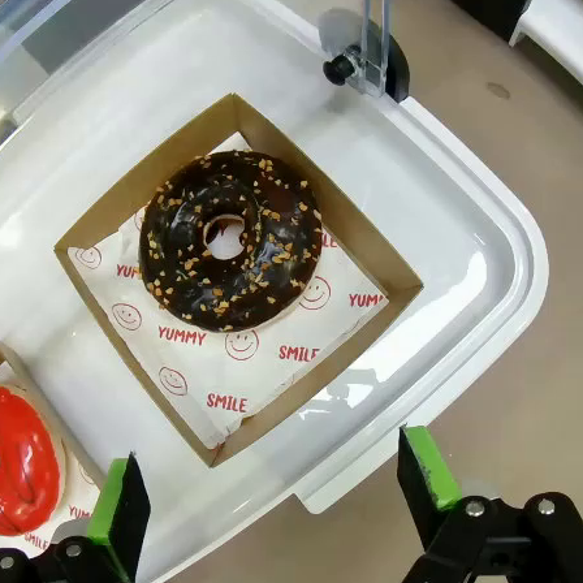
How much jaw opening does the donut seen at (215, 294) require? Reply in plain English. The donut seen at (215, 294) is approximately 8.8 centimeters in width.
Checking: how far is the donut seen at (215, 294) from my camera right now? Reply in plain English. From the lens, the donut seen at (215, 294) is about 21.2 centimeters away.
what is distance between the donut seen at (215, 294) and the box seen at (229, 116)
Reply in plain English. The vector from the donut seen at (215, 294) to the box seen at (229, 116) has a length of 10.2 centimeters.
Do you know how wide the box seen at (229, 116) is? Reply in plain English. The estimated width of the box seen at (229, 116) is 13.3 centimeters.
